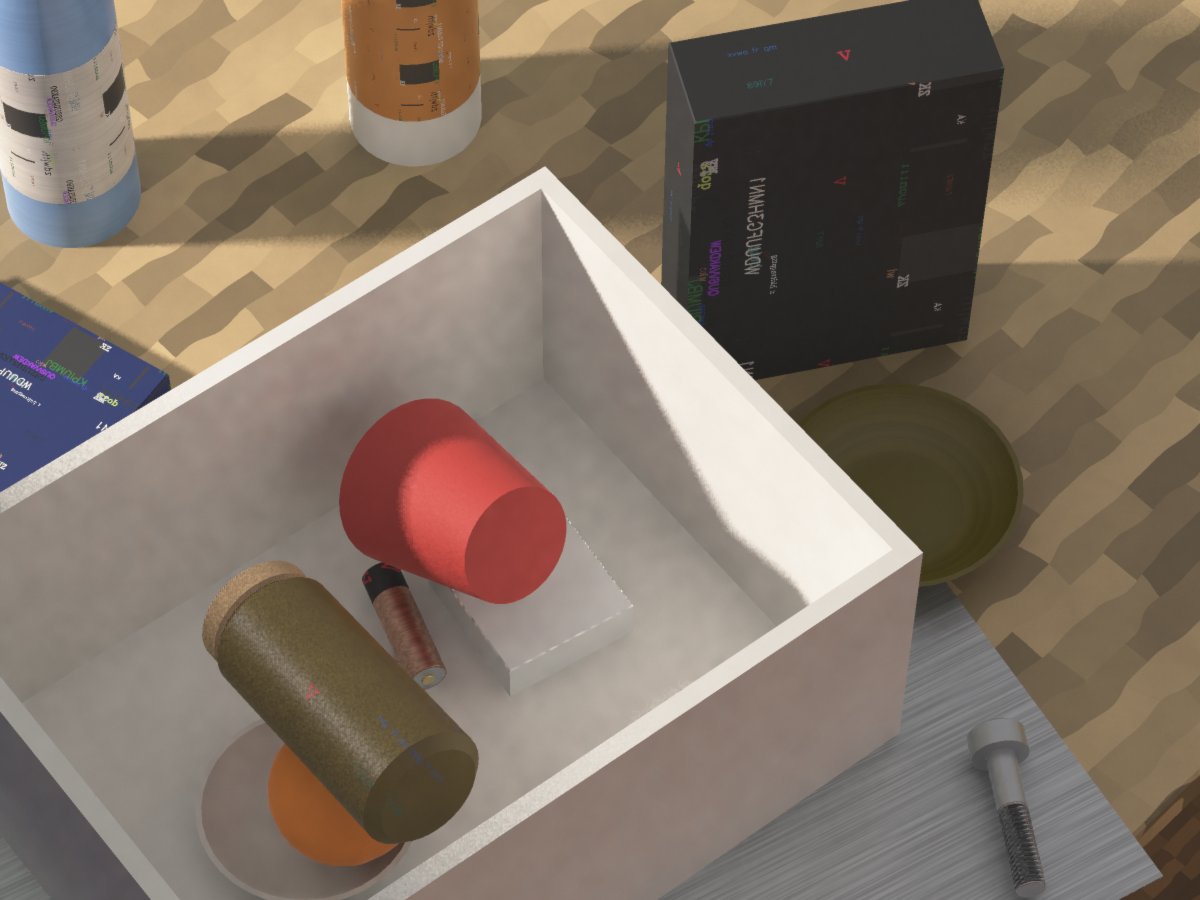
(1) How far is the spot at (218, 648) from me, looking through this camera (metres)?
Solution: Roughly 1.94 meters.
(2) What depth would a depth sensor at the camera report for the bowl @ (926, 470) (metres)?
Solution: 2.14 meters.
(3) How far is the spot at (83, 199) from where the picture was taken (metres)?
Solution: Around 2.20 meters.
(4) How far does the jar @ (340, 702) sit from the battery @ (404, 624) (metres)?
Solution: Best guess: 0.18 meters.
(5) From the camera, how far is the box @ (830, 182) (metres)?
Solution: The camera is 2.05 meters from the box @ (830, 182).
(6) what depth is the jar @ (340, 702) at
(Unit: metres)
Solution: I'd say 1.88 meters.
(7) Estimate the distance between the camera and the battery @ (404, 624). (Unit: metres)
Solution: Roughly 2.06 meters from the viewpoint.
